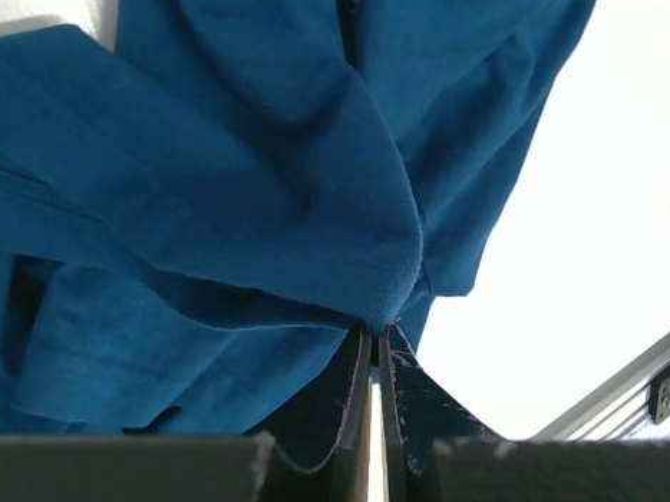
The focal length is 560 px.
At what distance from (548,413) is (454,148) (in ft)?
1.000

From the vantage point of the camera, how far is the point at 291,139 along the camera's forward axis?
224mm

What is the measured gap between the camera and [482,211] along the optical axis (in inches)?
12.55

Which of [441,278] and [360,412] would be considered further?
[441,278]

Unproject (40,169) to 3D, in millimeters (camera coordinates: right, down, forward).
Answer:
(-96, -26, 192)

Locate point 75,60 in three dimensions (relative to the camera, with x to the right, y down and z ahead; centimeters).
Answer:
(-8.6, -6.3, 19.7)

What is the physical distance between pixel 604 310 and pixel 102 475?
0.499 m

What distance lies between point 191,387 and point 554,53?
261mm

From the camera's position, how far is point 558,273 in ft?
1.352

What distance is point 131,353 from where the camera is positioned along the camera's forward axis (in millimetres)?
240

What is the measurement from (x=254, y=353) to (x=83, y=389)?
0.084 meters

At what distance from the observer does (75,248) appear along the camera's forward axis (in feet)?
0.687

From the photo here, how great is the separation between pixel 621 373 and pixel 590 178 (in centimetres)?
24.0

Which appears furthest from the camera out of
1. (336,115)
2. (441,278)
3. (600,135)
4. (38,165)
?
(600,135)

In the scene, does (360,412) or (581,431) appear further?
(581,431)

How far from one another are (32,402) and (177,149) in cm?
11.0

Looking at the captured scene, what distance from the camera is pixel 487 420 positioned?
43.7 cm

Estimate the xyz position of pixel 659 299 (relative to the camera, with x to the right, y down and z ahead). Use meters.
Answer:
(0.308, 0.045, 0.508)

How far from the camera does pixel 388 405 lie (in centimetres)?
9.5

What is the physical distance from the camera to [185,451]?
0.034m

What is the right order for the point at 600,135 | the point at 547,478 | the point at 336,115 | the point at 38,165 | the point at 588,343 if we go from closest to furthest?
1. the point at 547,478
2. the point at 38,165
3. the point at 336,115
4. the point at 600,135
5. the point at 588,343

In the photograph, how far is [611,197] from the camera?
0.410 meters

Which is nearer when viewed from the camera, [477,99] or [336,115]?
[336,115]
